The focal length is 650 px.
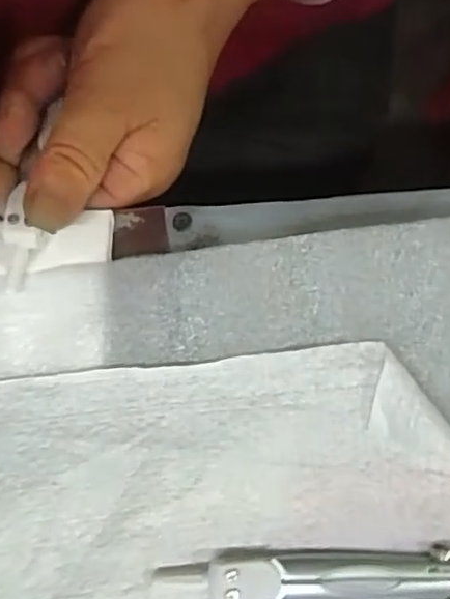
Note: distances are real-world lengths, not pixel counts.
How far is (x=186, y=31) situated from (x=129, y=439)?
144 millimetres

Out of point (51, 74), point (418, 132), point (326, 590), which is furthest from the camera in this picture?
point (418, 132)

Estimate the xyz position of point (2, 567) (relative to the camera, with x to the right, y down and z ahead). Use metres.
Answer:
(-0.076, 0.091, 0.223)

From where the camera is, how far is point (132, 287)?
0.230 meters

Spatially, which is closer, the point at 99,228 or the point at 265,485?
the point at 265,485

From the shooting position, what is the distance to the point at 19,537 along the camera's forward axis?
0.735 feet

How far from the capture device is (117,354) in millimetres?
231

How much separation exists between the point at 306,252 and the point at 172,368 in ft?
0.202

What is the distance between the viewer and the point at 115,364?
0.759 feet

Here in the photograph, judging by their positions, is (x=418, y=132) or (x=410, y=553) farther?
(x=418, y=132)

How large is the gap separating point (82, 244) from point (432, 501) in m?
0.156

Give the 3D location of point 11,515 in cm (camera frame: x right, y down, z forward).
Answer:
(-7.3, 7.5, 22.6)

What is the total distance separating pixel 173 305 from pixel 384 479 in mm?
94

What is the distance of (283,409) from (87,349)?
7.3cm

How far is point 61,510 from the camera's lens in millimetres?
225

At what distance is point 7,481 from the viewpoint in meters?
0.228

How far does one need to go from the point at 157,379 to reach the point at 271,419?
0.042m

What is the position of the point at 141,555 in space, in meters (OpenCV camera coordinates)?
(-0.028, 0.087, 0.219)

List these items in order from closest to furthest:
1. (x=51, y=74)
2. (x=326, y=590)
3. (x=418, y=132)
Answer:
(x=326, y=590) → (x=51, y=74) → (x=418, y=132)

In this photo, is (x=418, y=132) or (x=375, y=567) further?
(x=418, y=132)

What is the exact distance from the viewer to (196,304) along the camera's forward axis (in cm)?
22.3

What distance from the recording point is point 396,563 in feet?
0.710

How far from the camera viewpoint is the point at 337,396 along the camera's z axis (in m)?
0.217
